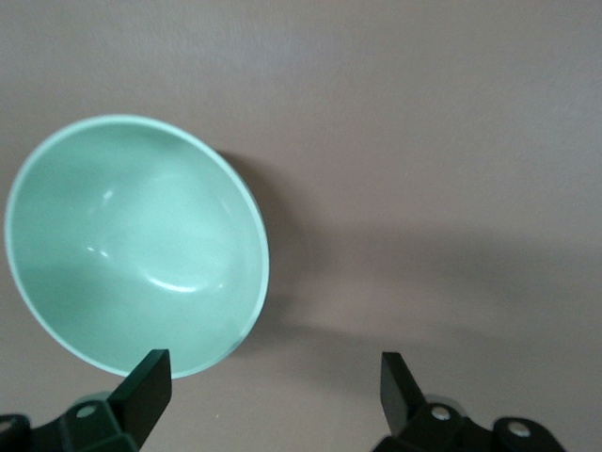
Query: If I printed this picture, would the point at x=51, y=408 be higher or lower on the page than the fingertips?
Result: Lower
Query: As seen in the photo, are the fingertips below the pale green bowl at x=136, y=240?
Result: Yes
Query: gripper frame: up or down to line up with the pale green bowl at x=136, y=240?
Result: Up
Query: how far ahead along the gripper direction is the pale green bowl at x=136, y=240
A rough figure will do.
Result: 7 centimeters
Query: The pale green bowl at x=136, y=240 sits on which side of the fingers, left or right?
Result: Left
